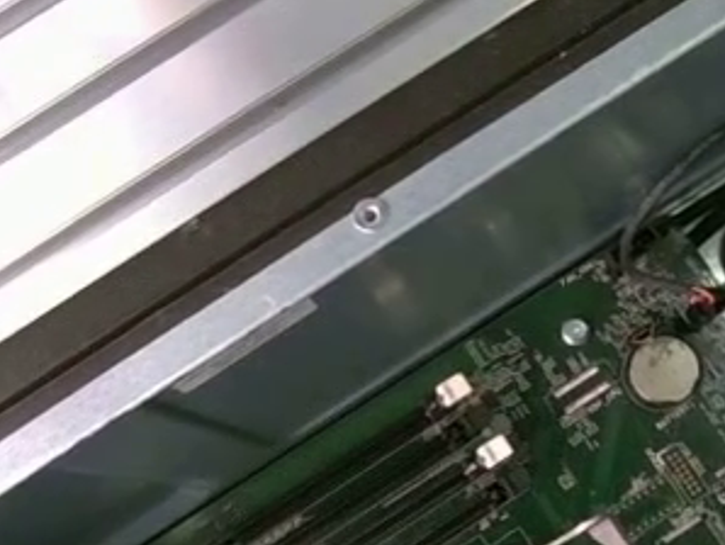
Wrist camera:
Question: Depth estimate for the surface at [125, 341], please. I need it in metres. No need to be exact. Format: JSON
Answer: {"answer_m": 0.14}

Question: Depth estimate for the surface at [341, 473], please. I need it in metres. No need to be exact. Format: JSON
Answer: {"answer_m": 0.28}

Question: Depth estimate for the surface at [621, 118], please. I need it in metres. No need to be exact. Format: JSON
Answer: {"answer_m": 0.16}

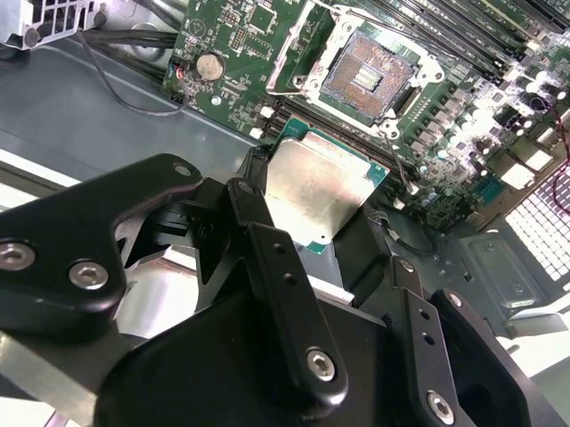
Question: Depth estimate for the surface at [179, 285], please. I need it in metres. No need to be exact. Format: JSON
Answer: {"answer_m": 0.43}

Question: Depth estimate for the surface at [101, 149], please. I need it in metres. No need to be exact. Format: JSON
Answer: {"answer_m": 0.21}

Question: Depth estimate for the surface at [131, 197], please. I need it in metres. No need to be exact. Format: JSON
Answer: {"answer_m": 0.09}

